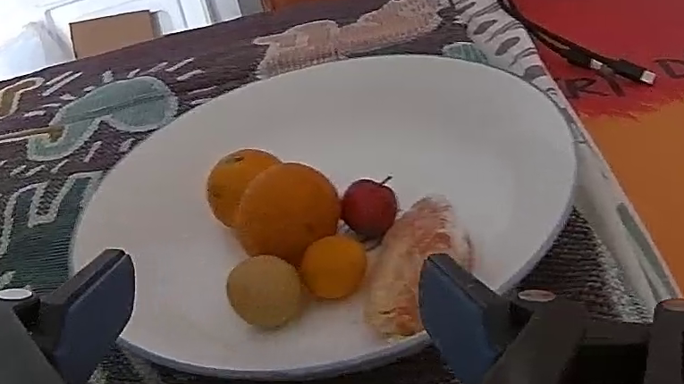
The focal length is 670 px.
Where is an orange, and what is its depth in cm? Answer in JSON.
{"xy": [240, 168], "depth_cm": 28.6}
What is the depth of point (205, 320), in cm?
24.6
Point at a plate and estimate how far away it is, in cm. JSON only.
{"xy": [468, 131], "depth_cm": 29.1}
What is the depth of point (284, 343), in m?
0.225
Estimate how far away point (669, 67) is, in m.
0.342
